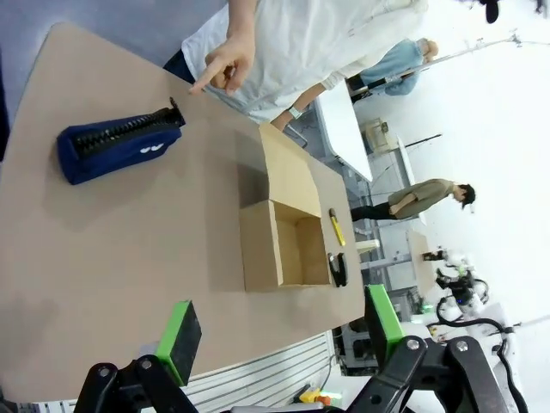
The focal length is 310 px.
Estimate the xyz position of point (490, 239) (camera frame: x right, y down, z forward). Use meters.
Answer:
(2.809, 0.366, 3.383)

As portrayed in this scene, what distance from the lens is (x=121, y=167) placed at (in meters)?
0.450

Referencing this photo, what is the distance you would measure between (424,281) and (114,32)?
2.982 meters

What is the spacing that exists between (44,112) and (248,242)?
18.24 inches

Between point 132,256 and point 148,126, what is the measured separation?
7.73 inches

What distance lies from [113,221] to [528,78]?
17.246 feet

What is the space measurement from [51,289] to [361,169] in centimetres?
152.0

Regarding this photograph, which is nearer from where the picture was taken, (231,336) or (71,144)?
(71,144)

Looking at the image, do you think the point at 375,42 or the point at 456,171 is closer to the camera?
the point at 375,42

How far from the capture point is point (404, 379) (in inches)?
3.02

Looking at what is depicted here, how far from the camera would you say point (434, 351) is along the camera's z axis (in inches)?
3.55

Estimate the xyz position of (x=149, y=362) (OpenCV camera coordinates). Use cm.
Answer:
(-4.3, 5.2, 9.3)

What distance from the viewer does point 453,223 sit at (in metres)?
3.721

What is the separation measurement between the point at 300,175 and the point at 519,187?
3990mm

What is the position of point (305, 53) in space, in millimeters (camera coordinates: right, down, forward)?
(77, -401, 721)

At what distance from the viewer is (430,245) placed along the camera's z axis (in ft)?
12.658

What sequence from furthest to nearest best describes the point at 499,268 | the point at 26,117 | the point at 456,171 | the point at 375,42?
1. the point at 456,171
2. the point at 499,268
3. the point at 375,42
4. the point at 26,117

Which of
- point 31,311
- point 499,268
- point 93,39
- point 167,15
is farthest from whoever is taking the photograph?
point 499,268

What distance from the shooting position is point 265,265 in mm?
616

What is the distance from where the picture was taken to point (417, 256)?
2.482 m

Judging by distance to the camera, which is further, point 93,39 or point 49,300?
point 93,39

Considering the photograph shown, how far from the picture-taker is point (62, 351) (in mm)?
305

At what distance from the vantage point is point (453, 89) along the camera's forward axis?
12.933 ft
